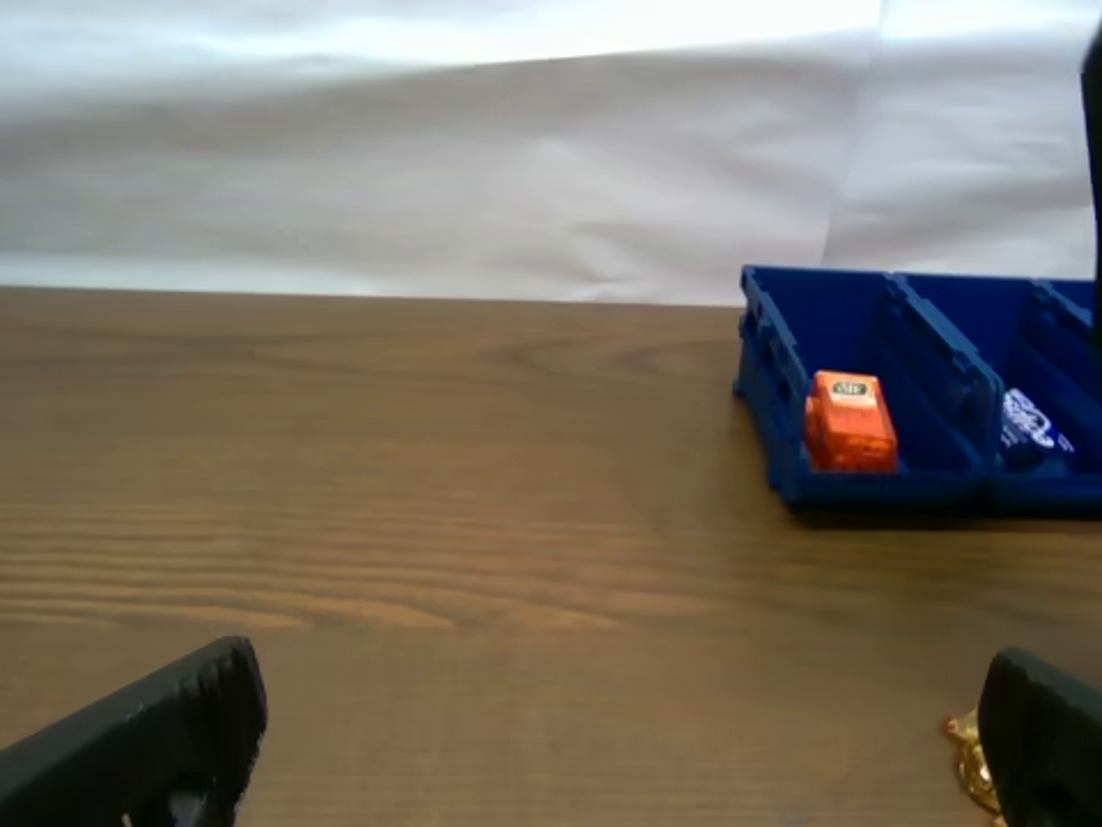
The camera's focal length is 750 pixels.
**Measuring x from the photo's centre, increasing to the left, is the blue-white candy at [1029, 423]'s horizontal error negative or positive?**
negative

**After a vertical flip (top swapped with bottom), which half of the image would the orange candy at [848, 423] be in, left or right?**
right

**Which direction should the blue-white candy at [1029, 423] be nudged, right or left, to bring it sideways toward the orange candy at [848, 423] in the picture?**
left

